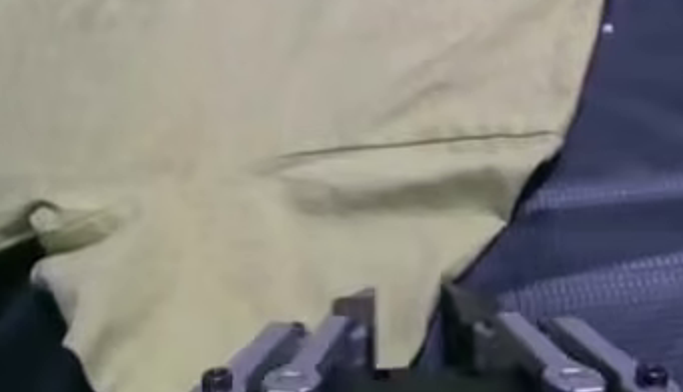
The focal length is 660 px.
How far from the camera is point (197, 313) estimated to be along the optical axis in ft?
0.83

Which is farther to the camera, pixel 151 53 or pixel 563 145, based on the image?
pixel 151 53

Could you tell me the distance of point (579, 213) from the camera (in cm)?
24.0

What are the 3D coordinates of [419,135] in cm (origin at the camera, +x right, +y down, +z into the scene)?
(3.3, -2.6, 27.9)

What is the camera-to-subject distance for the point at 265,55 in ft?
1.12

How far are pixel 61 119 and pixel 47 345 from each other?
0.13 m

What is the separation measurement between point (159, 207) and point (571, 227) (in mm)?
170

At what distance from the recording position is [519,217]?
0.24 m

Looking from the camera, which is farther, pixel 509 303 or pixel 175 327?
pixel 175 327

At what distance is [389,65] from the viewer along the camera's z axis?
310 mm

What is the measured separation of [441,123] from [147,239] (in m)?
0.13

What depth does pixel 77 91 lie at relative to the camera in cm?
36.0

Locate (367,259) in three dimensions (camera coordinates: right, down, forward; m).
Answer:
(0.010, 0.023, 0.250)

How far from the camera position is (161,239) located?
27.7 centimetres

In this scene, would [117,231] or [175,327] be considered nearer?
[175,327]

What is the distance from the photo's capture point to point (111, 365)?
0.803 feet

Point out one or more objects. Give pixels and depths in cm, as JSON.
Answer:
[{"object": "shirt", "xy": [237, 53], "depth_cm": 34.9}]

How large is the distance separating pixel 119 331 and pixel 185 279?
3.0 cm
